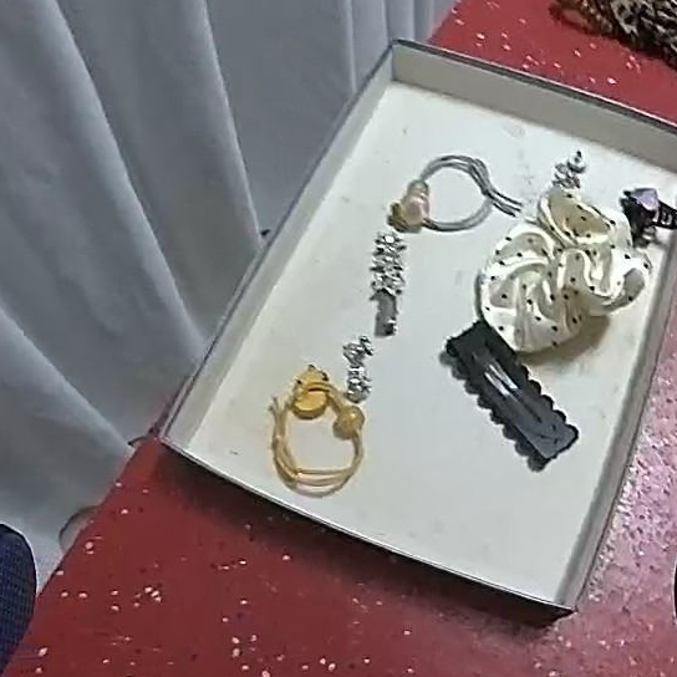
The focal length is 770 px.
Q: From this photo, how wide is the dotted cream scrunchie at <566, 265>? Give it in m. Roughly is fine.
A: My estimate is 0.08 m.
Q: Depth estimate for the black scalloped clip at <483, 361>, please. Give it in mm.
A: It's about 381 mm away.
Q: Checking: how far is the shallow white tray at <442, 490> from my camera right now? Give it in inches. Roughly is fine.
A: About 14 in from the camera.
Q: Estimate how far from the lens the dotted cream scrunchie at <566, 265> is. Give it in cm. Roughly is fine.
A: Roughly 36 cm.
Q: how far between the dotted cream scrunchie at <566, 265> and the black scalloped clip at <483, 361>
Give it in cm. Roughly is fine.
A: Roughly 6 cm.
